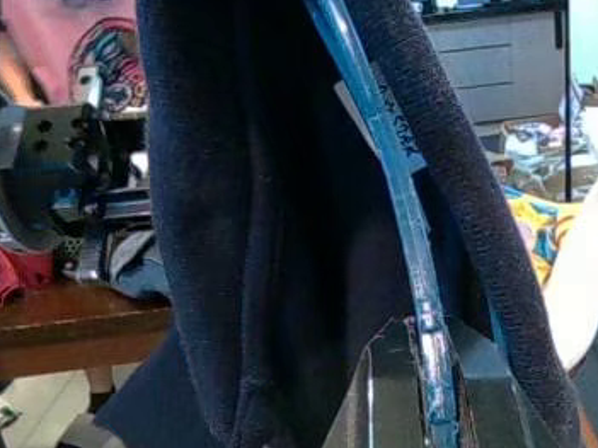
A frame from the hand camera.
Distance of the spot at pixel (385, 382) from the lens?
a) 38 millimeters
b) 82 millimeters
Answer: b)
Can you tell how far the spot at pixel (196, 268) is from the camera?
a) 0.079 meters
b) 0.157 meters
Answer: b)
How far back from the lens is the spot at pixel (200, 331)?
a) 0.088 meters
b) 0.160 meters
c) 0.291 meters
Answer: b)
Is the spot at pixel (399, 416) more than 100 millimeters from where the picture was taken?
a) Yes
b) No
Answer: b)
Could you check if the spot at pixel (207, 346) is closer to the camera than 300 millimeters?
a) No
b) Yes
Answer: b)
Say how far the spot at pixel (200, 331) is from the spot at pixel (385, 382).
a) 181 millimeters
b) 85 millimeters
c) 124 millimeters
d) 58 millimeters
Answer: b)
